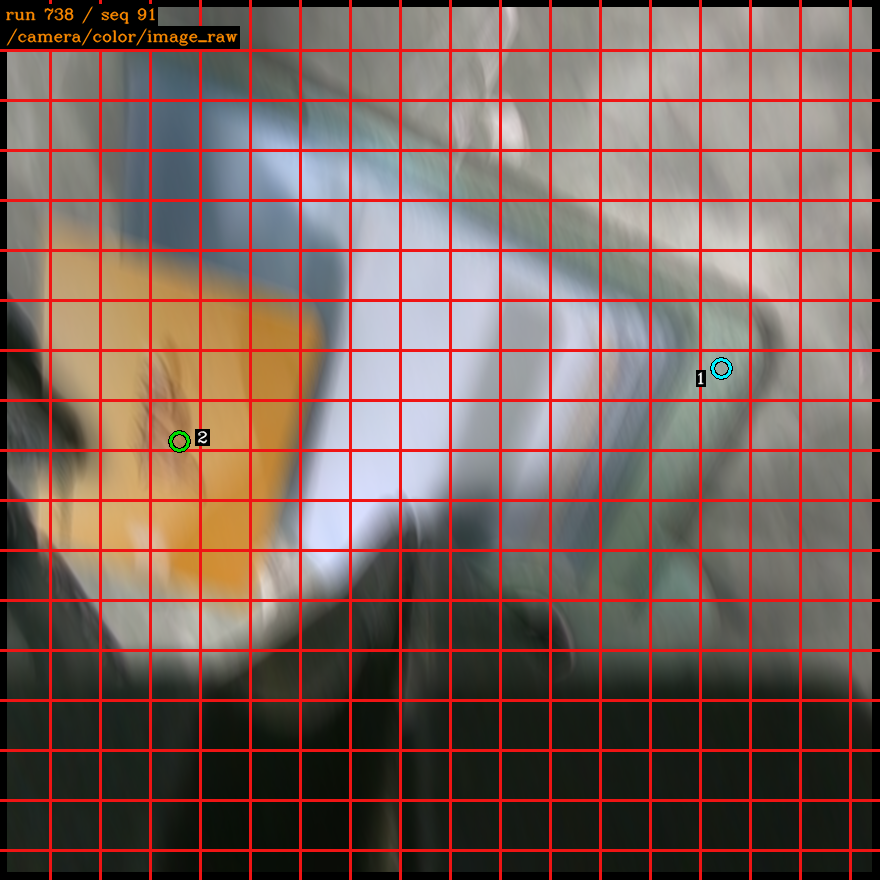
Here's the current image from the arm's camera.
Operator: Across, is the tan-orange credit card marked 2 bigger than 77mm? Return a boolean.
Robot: False
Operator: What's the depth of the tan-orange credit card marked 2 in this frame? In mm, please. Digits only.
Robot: 168
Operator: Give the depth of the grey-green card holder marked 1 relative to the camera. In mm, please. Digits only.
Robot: 116
